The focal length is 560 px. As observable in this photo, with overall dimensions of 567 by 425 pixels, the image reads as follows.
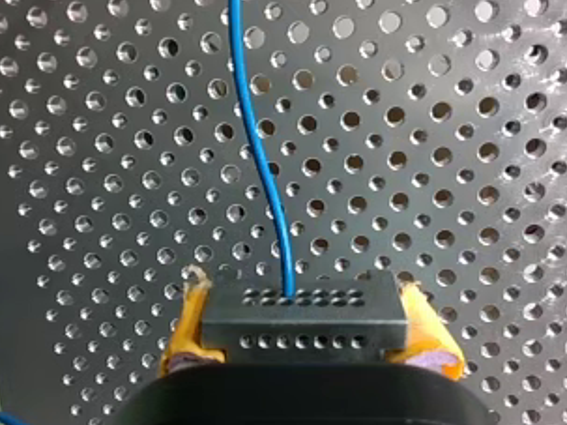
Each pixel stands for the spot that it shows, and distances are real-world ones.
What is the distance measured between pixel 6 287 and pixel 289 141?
6.88 inches

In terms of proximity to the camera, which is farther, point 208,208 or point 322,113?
point 208,208

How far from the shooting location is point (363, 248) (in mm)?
278

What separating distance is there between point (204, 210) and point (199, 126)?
0.042m

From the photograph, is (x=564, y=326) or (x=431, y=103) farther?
(x=564, y=326)

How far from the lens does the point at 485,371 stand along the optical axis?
0.936 ft

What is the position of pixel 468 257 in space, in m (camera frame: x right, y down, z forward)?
(0.090, 0.022, 0.273)

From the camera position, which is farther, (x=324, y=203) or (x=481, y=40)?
(x=324, y=203)

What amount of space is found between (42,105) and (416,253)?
19.5 cm

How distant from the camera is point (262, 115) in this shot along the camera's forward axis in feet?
0.866

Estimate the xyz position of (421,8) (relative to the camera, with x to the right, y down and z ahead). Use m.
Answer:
(0.059, -0.087, 0.243)

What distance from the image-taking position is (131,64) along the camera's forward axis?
0.871 feet

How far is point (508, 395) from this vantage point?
0.288m

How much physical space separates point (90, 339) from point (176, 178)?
0.351ft

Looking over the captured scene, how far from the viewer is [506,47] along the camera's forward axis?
0.243 meters

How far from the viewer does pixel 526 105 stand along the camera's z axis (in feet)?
0.823

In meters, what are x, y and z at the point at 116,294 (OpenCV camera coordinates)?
(-0.089, 0.044, 0.301)

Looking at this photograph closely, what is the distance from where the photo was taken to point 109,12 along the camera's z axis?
260 millimetres

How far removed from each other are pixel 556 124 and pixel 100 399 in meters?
0.279

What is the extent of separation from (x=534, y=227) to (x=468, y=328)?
60 mm

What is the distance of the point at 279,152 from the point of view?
26.8cm
